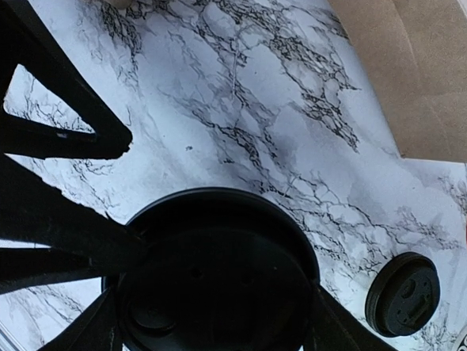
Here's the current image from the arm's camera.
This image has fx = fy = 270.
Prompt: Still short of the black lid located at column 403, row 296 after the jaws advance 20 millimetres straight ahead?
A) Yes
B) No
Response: A) Yes

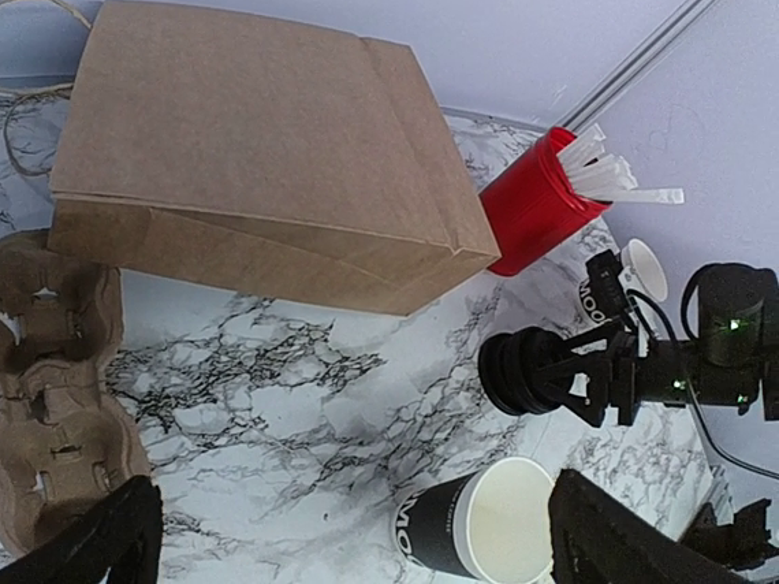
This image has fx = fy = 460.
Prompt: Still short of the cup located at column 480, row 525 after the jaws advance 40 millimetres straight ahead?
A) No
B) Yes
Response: B) Yes

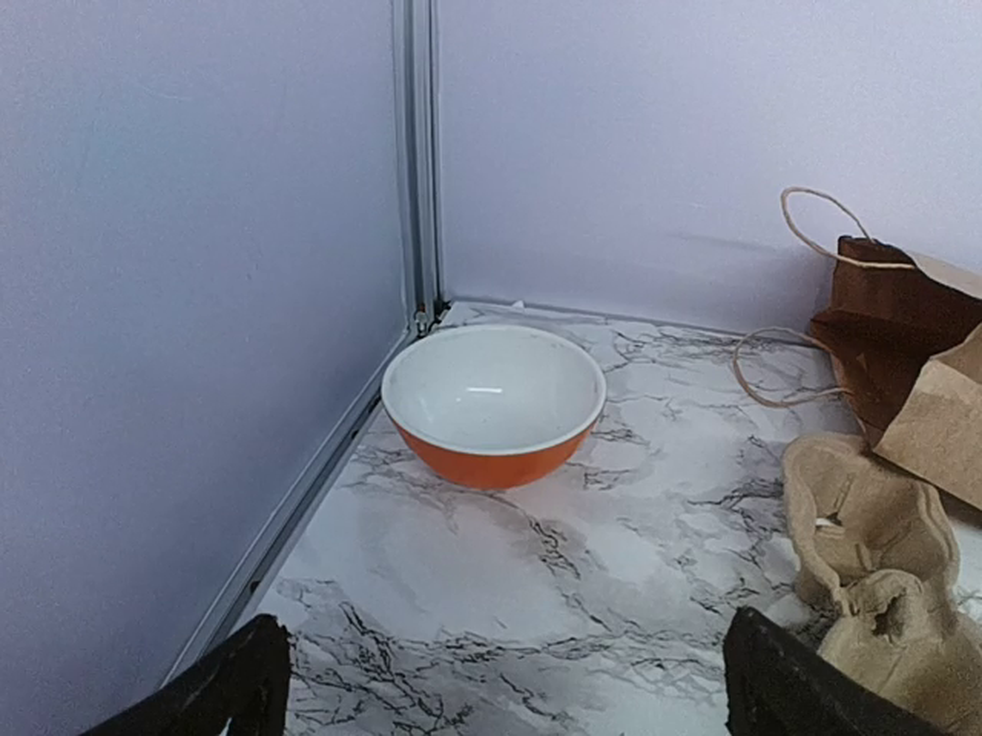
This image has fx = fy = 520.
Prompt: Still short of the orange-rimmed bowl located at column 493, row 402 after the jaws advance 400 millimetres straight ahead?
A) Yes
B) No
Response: B) No

